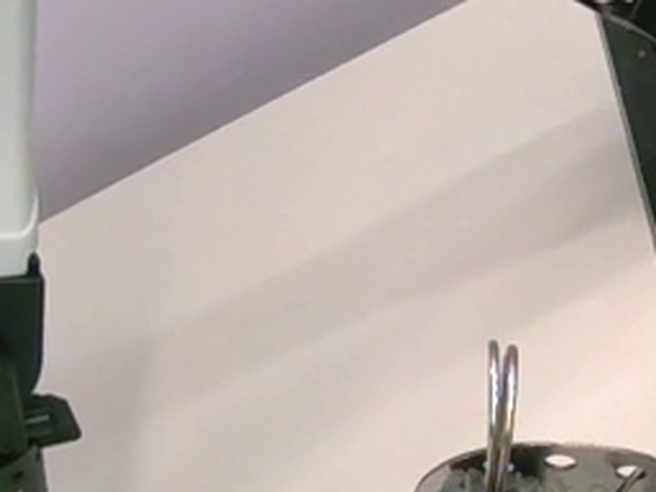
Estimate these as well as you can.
From the viewpoint of this photo, the spot at (583, 325) is 571 millimetres away.
Of the spot at (404, 65) and the spot at (299, 77), the shallower in depth is the spot at (404, 65).
The Euclidean distance from the spot at (583, 325) to the spot at (292, 29) measures 445 millimetres.
The camera is separated from the spot at (289, 113) by 870 millimetres.
